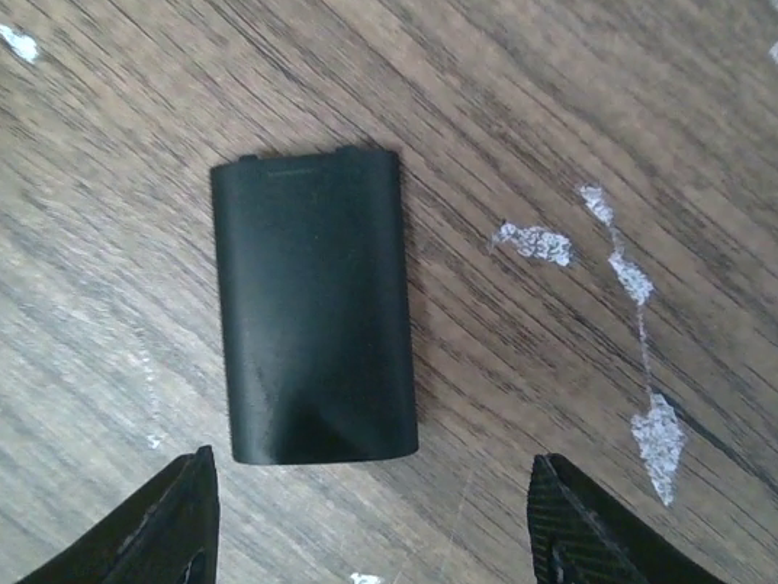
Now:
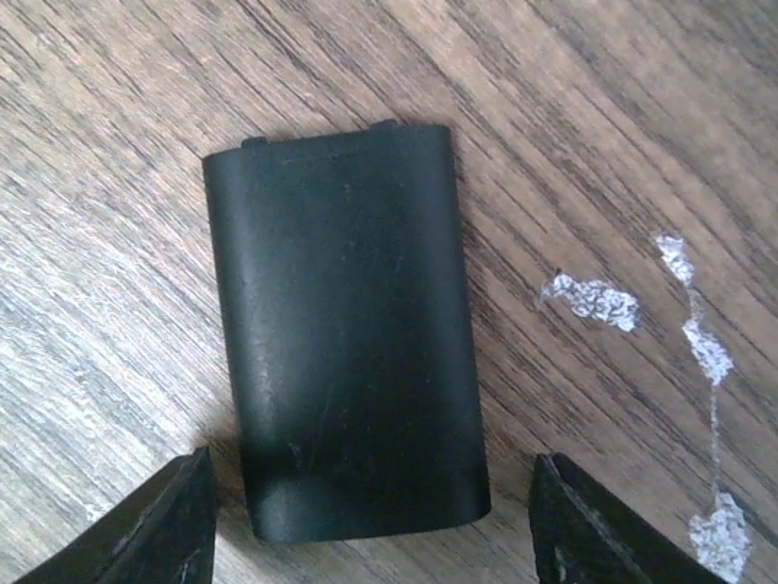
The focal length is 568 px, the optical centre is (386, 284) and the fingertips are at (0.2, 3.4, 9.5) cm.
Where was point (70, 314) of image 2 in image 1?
[128, 284]
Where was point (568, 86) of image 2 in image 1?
[498, 75]
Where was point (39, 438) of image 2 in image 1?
[111, 384]
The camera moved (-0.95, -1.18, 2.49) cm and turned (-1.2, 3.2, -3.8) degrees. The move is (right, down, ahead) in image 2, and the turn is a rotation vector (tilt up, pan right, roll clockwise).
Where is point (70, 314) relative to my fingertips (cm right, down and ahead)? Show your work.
Match in image 1: (128, 284)
Lens distortion: small
Without the rotation = (128, 284) rotated by (1.2, -3.2, 3.8) degrees = (90, 253)
Disparity in y = 253 - 314 = -61 px
Pixels from centre = 253 - 284 = -31 px
Depth = (focal length × move down - pixels from centre × move ahead) / disparity = (568 × (-1.18) - (-31) × 2.49) / (-61) = (-670.24 - (-77.19)) / (-61) = -593.05 / (-61) = 9.7 cm
Right of the camera = (x - centre x) × depth / focal length = (70 - 386) × 9.7 / 568 = -5.4 cm
Down from the camera = (y - centre y) × depth / focal length = (314 - 284) × 9.7 / 568 = 0.5 cm
Offset = (right, down, depth) - fingertips = (-5.4, 0.5, 9.7) - (0.2, 3.4, 9.5) = (-5.6, -2.9, 0.2) cm
Between the fingers? no
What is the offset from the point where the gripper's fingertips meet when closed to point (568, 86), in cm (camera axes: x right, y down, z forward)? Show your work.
Match in image 1: (498, 75)
Lens distortion: small
Without the rotation = (498, 75) rotated by (1.2, -3.2, 3.8) degrees = (480, 70)
Disparity in x = 480 - 568 = -88 px
Pixels from centre = 480 - 386 = 94 px
Depth = (focal length × move right - pixels from centre × move ahead) / disparity = (568 × (-0.95) - 94 × 2.49) / (-88) = (-539.6 - 234.06) / (-88) = -773.66 / (-88) = 8.8 cm
Right of the camera = (x - centre x) × depth / focal length = (568 - 386) × 8.8 / 568 = 2.8 cm
Down from the camera = (y - centre y) × depth / focal length = (86 - 284) × 8.8 / 568 = -3.1 cm
Offset = (right, down, depth) - fingertips = (2.8, -3.1, 8.8) - (0.2, 3.4, 9.5) = (2.6, -6.5, -0.7) cm
Between the fingers? no
